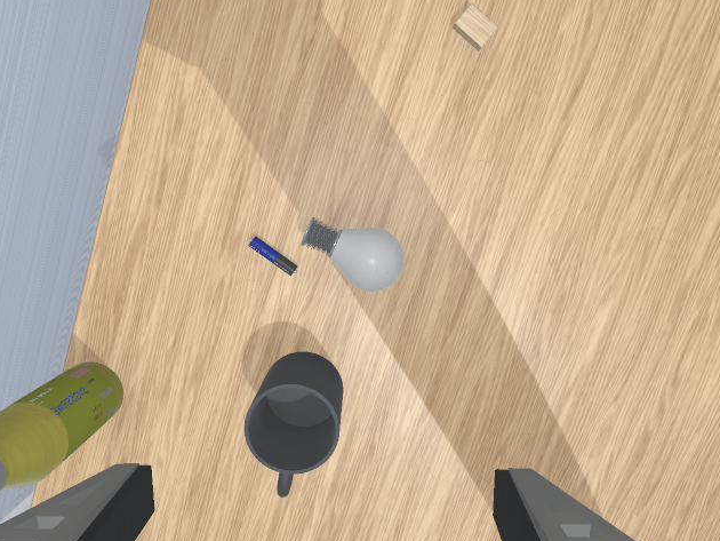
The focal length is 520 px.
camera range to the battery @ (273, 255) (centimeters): 44
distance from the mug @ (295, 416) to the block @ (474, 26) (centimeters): 36
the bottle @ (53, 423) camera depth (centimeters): 37
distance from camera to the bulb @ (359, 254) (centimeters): 40
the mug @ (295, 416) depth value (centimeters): 46
